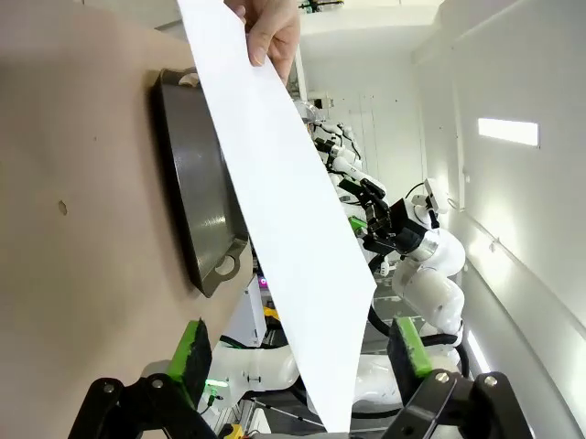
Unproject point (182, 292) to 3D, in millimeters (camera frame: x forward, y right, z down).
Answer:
(517, -179, 116)

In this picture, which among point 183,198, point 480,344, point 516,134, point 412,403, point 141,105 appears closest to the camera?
point 412,403

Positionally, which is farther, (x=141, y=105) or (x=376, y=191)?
(x=376, y=191)

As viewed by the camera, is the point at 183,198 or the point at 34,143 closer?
the point at 34,143

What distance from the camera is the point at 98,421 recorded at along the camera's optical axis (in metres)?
0.069

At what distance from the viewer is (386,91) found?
4.524 m

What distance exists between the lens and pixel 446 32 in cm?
311.2

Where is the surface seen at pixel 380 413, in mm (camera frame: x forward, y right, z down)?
(894, 279, 605)

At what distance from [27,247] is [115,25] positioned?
31.9cm

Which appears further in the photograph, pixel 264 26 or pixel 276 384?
pixel 276 384

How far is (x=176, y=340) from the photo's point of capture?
0.473 meters

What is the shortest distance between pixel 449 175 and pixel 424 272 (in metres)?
3.784

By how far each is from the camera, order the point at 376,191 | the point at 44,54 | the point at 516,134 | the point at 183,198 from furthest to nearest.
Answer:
the point at 516,134
the point at 376,191
the point at 183,198
the point at 44,54

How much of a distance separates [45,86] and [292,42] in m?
0.259

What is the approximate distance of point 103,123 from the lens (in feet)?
1.135

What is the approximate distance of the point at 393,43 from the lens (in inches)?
160.41

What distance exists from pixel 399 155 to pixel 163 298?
15.745 ft

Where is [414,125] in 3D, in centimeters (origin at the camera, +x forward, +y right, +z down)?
(460.6, 184.4, -144.6)

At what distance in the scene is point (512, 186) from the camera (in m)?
2.439

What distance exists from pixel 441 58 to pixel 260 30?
410.5cm

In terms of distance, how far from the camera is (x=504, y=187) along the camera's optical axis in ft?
8.472

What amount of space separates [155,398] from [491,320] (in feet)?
12.204

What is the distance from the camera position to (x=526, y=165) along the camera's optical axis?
85.65 inches
